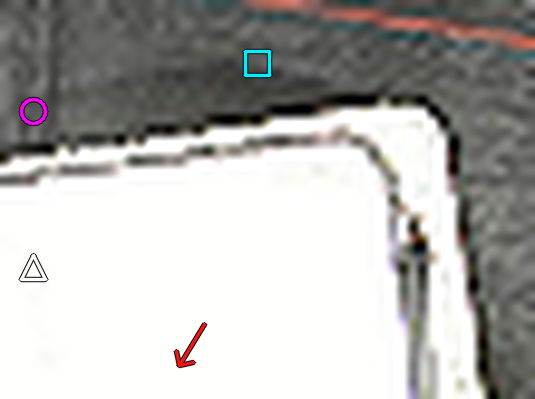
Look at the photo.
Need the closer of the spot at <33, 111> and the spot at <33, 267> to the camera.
spot at <33, 267>

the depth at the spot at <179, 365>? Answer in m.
0.571

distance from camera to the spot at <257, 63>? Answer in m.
0.696

